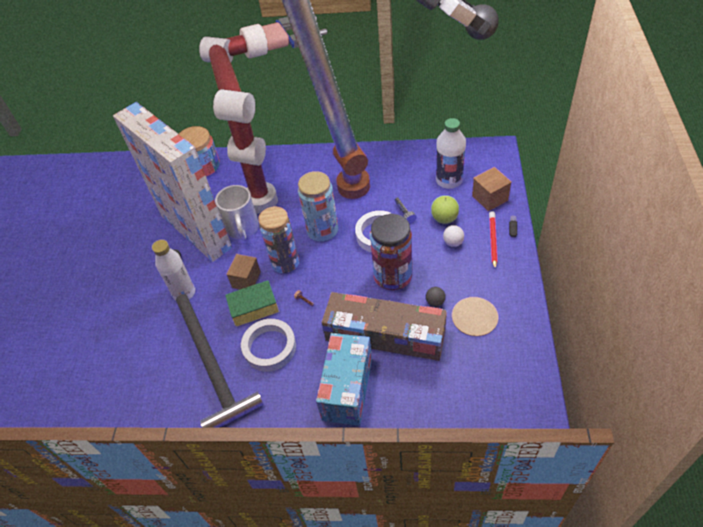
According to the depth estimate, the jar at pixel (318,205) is 1.25 metres from the camera.
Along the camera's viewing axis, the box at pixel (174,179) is 1.16 metres out.
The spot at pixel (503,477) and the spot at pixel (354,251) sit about 0.55 metres from each other.
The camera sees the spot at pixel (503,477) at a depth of 0.97 metres.
